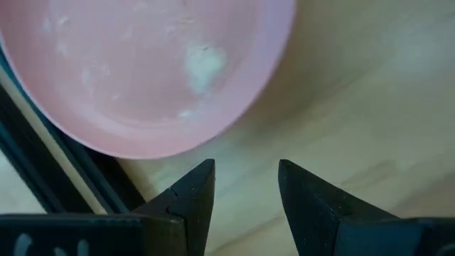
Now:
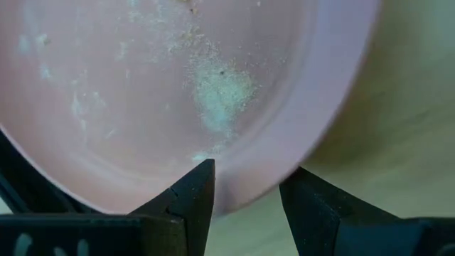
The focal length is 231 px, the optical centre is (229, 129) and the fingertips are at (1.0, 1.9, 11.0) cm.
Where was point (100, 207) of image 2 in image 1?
[105, 150]
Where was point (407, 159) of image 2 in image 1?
[329, 113]
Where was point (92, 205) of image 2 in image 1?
[98, 149]
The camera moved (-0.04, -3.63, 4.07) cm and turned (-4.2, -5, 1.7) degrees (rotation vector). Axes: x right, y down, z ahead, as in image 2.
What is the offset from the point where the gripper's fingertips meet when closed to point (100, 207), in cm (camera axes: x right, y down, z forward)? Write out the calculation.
Match in image 1: (105, 150)
Lens distortion: small
With the camera's turn undone = (105, 150) rotated by (4.2, 5, -1.7) degrees = (131, 136)
Parallax in y = 136 − 207 = -71 px
Pixels from centre = 136 − 129 = 7 px
Depth = (focal length × move down − pixels from centre × move ahead) ÷ parallax = (231 × (-3.63) − 7 × 4.07) ÷ (-71) = (-838.53 − 28.49) ÷ (-71) = -867.02 ÷ (-71) = 12.2 cm
Right of the camera = (x − centre x) × depth ÷ focal length = (100 − 229) × 12.2 ÷ 231 = -6.8 cm
Down from the camera = (y − centre y) × depth ÷ focal length = (207 − 129) × 12.2 ÷ 231 = 4.1 cm
From the fingertips = (right, down, depth) − fingertips = (-6.8, 4.1, 12.2) − (1.0, 1.9, 11.0) = (-7.8, 2.2, 1.2) cm
Is that point where the fingertips would close? no
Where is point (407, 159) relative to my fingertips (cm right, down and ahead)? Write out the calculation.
Match in image 1: (329, 113)
Lens distortion: small
With the camera's turn undone = (329, 113) rotated by (4.2, 5, -1.7) degrees = (354, 91)
Parallax in y = 91 − 159 = -68 px
Pixels from centre = 91 − 129 = -38 px
Depth = (focal length × move down − pixels from centre × move ahead) ÷ parallax = (231 × (-3.63) − (-38) × 4.07) ÷ (-68) = (-838.53 − (-154.66)) ÷ (-68) = -683.87 ÷ (-68) = 10.1 cm
Right of the camera = (x − centre x) × depth ÷ focal length = (407 − 229) × 10.1 ÷ 231 = 7.8 cm
Down from the camera = (y − centre y) × depth ÷ focal length = (159 − 129) × 10.1 ÷ 231 = 1.3 cm
From the fingertips = (right, down, depth) − fingertips = (7.8, 1.3, 10.1) − (1.0, 1.9, 11.0) = (6.8, -0.6, -0.9) cm
Is that point where the fingertips would close? no
